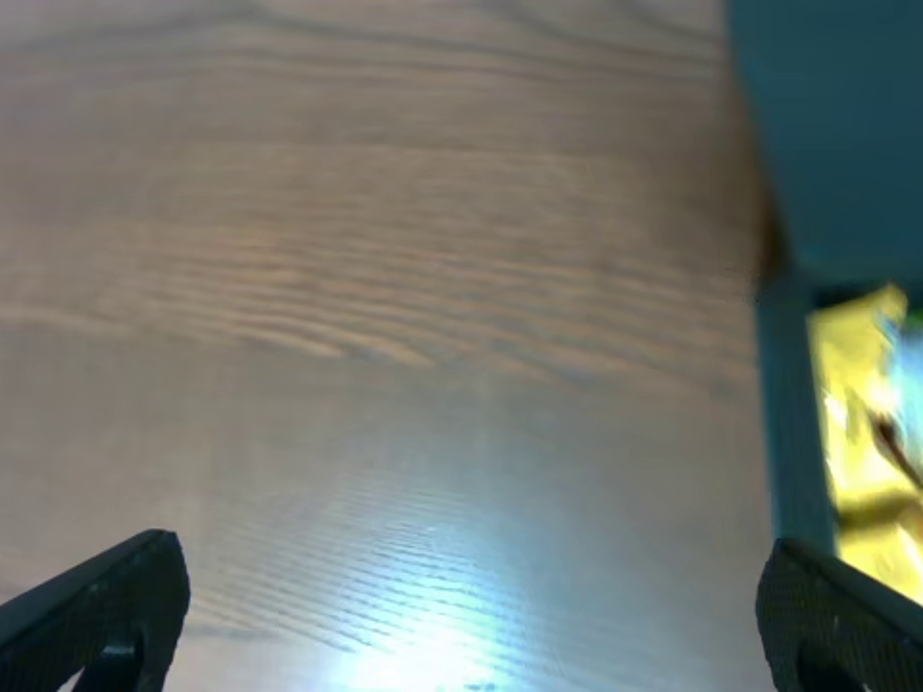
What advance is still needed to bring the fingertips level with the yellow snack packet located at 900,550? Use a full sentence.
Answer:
The approach-axis offset between the TCP and the yellow snack packet located at 900,550 is 14.2 cm.
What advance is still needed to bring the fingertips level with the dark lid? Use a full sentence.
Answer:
The approach-axis offset between the TCP and the dark lid is 28.1 cm.
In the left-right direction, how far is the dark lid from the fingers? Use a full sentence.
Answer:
With respect to the gripper tips, the lateral displacement of the dark lid is 23.5 cm to the right.
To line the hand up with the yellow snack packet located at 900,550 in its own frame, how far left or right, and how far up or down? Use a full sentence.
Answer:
Aligning the claw with the yellow snack packet located at 900,550 in the gripper frame takes 19.7 cm to the right and 13.5 cm down.
